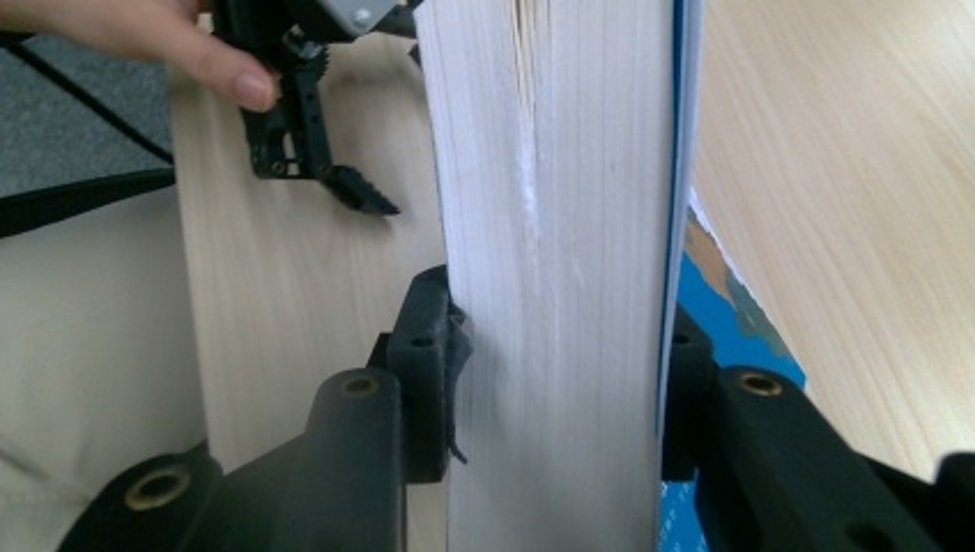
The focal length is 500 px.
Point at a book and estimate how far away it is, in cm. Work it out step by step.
Location: (553, 231)
Opposite edges: (451, 281), (676, 267)
Size in pixels = √((676 − 451)² + (281 − 267)²) = 225 px
Real size ≈ 3.8 cm
Depth = focal length × real size ÷ size in pixels = 500 × 3.8 ÷ 225 = 8.4 cm
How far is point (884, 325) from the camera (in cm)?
29.8
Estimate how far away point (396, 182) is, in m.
0.29
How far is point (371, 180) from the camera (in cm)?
29.4
